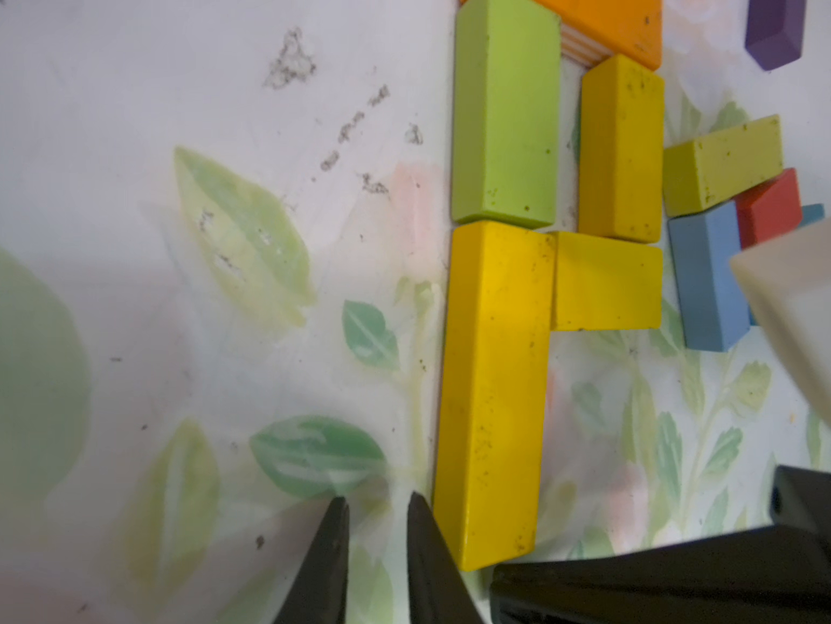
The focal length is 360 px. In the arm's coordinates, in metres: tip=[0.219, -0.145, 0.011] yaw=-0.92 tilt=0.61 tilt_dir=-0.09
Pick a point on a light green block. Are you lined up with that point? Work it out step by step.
Light green block: pixel (509, 32)
Going straight down, the gripper lands at: (371, 506)
Offset right in the image ≈ 0.037 m
Offset up in the image ≈ 0.125 m
Image right, in the arm's axes = (cos(yaw), sin(yaw)) = (cos(-0.92), sin(-0.92)) = (0.606, -0.796)
Image up, in the arm's axes = (-sin(yaw), cos(yaw)) = (0.796, 0.606)
Move = offset right × image right + offset up × image up = 0.037 × (0.606, -0.796) + 0.125 × (0.796, 0.606) = (0.122, 0.046) m
Goal = tip + move = (0.219, -0.145) + (0.122, 0.046) = (0.341, -0.099) m
Length of the move = √(0.122² + 0.046²) = 0.130 m
Lined up (within 0.02 m)? 0.130 ≥ 0.02, so no
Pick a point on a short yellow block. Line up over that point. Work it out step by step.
Short yellow block: pixel (606, 273)
Going straight down, the gripper lands at: (371, 506)
Offset right in the image ≈ 0.082 m
Offset up in the image ≈ 0.062 m
Image right, in the arm's axes = (cos(yaw), sin(yaw)) = (cos(-0.92), sin(-0.92)) = (0.606, -0.796)
Image up, in the arm's axes = (-sin(yaw), cos(yaw)) = (0.796, 0.606)
Move = offset right × image right + offset up × image up = 0.082 × (0.606, -0.796) + 0.062 × (0.796, 0.606) = (0.099, -0.028) m
Goal = tip + move = (0.219, -0.145) + (0.099, -0.028) = (0.318, -0.173) m
Length of the move = √(0.099² + (-0.028)²) = 0.103 m
Already lined up (within 0.02 m)? 0.103 ≥ 0.02, so no
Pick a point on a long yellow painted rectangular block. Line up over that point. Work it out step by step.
Long yellow painted rectangular block: pixel (501, 257)
Going straight down, the gripper lands at: (371, 506)
Offset right in the image ≈ 0.034 m
Offset up in the image ≈ 0.065 m
Image right, in the arm's axes = (cos(yaw), sin(yaw)) = (cos(-0.92), sin(-0.92)) = (0.606, -0.796)
Image up, in the arm's axes = (-sin(yaw), cos(yaw)) = (0.796, 0.606)
Move = offset right × image right + offset up × image up = 0.034 × (0.606, -0.796) + 0.065 × (0.796, 0.606) = (0.072, 0.012) m
Goal = tip + move = (0.219, -0.145) + (0.072, 0.012) = (0.291, -0.133) m
Length of the move = √(0.072² + 0.012²) = 0.073 m
Already lined up (within 0.02 m)? 0.073 ≥ 0.02, so no
